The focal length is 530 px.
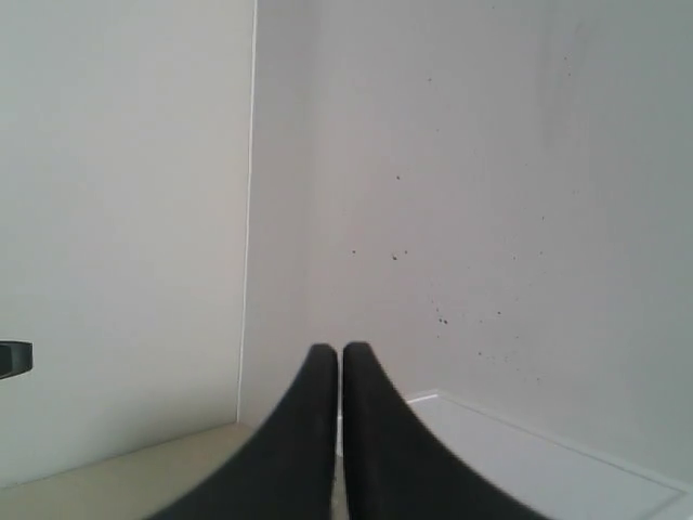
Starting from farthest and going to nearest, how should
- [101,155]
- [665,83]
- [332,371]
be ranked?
[101,155] → [665,83] → [332,371]

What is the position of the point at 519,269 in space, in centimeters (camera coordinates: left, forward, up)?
(-23.1, 71.0, -4.4)

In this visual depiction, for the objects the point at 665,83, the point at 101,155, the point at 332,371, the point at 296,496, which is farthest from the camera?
the point at 101,155

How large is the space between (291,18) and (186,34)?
18.9 centimetres

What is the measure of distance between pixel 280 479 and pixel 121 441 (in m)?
1.00

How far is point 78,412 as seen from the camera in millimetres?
876

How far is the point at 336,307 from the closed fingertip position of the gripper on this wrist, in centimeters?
80.7

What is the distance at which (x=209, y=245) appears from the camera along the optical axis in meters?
1.02

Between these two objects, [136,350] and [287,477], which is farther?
[136,350]

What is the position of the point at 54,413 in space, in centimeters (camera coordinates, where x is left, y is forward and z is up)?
(45.7, 84.9, -27.9)

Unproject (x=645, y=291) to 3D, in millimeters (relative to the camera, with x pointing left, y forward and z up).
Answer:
(-344, 617, -64)

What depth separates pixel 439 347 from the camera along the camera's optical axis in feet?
2.60

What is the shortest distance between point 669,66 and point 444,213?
1.059 feet

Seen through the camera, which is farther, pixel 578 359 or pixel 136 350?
pixel 136 350

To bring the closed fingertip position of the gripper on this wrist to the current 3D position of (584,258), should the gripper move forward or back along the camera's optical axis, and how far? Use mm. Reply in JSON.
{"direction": "forward", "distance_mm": 538}

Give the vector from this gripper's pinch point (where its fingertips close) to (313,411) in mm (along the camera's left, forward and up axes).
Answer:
(5, -33, 4)

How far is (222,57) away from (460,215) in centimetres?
55.0

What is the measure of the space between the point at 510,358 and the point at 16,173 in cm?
74.2

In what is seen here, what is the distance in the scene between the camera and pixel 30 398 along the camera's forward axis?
82.1 centimetres

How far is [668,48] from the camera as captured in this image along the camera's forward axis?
0.59 m

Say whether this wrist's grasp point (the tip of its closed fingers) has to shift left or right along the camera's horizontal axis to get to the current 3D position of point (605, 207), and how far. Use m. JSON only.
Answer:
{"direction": "right", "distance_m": 0.312}

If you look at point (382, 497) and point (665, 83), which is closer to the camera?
point (382, 497)

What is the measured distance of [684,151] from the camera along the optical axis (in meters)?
0.59

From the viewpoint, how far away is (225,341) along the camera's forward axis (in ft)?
3.53

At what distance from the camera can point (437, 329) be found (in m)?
0.79

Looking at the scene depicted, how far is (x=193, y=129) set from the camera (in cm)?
97.2

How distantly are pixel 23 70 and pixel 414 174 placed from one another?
0.58 m
